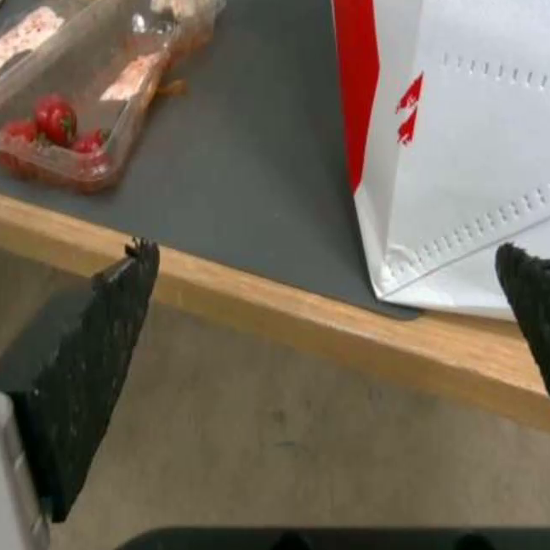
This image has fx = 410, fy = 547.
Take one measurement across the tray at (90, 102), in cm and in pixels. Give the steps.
Actual span ≈ 16.3 cm
Edges: (8, 171), (177, 31)
Span in the image = √((177 − 8)² + (171 − 31)²) = 219 px
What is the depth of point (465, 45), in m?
0.15
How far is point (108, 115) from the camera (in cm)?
28.5
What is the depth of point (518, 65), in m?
0.15
